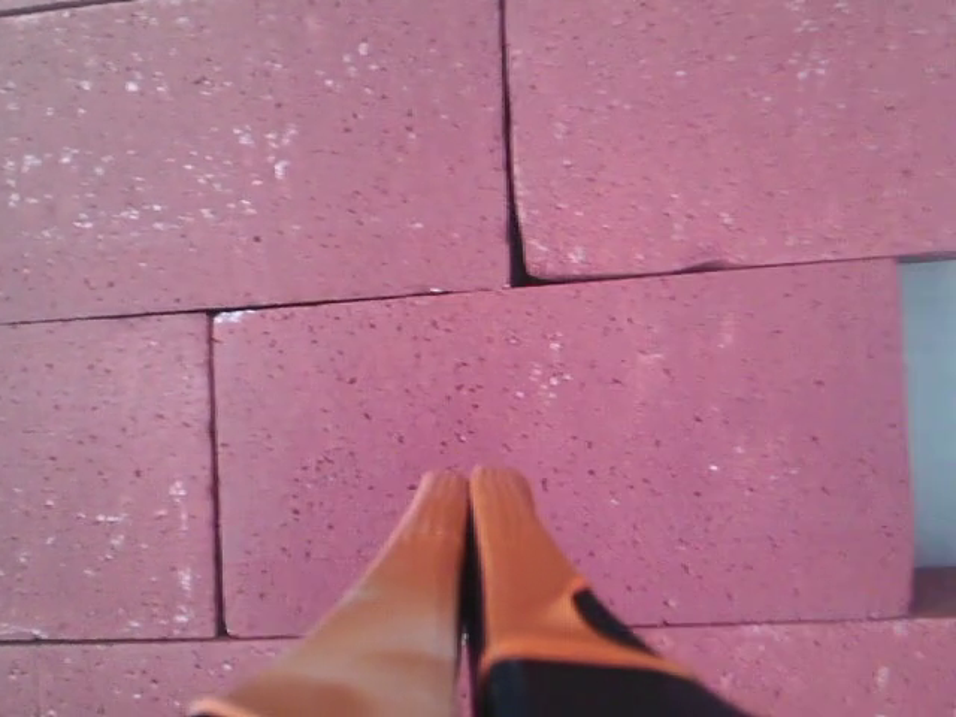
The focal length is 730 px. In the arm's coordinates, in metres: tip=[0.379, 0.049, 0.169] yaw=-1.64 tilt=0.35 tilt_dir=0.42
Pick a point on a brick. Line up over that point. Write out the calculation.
Brick: at (568, 448)
Spot straight below the gripper: (532, 399)
Offset right in the image: about 0.013 m
Offset up in the image: about -0.017 m
Image right, in the arm's axes = (cos(yaw), sin(yaw)) = (cos(-1.64), sin(-1.64)) = (-0.069, -0.998)
Image up, in the arm's axes = (-sin(yaw), cos(yaw)) = (0.998, -0.069)
Move = offset right * image right + offset up * image up = 0.013 * (-0.069, -0.998) + (-0.017) * (0.998, -0.069) = (-0.018, -0.012) m
Goal = tip + move = (0.379, 0.049) + (-0.018, -0.012) = (0.361, 0.037) m
Distance to move = sqrt((-0.018)^2 + (-0.012)^2) = 0.022 m
Already lined up (within 0.02 m)? 0.022 >= 0.02, so no
